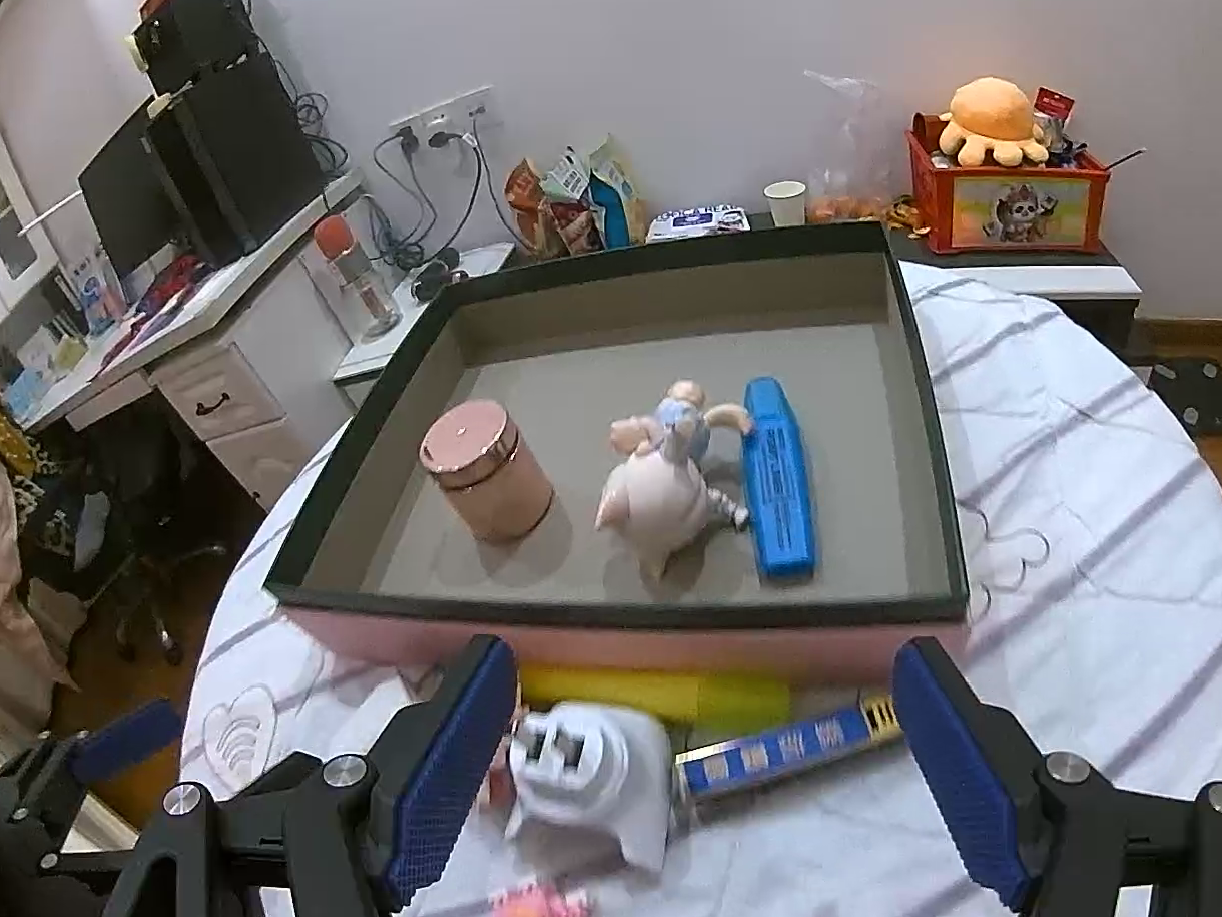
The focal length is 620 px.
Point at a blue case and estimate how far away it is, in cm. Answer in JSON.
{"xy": [775, 458], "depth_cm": 26.5}
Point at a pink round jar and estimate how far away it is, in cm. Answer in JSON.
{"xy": [475, 454], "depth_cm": 25.0}
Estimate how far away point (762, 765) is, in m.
0.182
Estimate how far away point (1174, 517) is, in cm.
21.4
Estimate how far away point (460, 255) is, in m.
1.241
